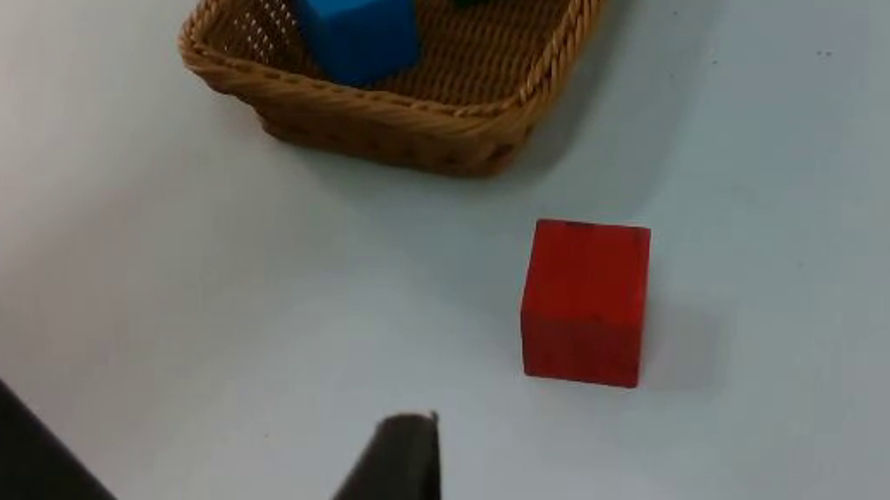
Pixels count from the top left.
Prompt: Determine the physical width of the red cube. Tell me briefly.
Response: Something like 4.9 cm.

Prompt: Roughly how far is the red cube at [586, 299] from the basket at [384, 114] in the actual scene? Tell me briefly.
Response: approx 13.0 cm

Prompt: How far from the camera would you say the basket is? Tell me briefly.
Response: Approximately 47.6 cm.

Prompt: Could you estimate how far the red cube is from the camera? Tell me briefly.
Response: Close to 42.1 cm.

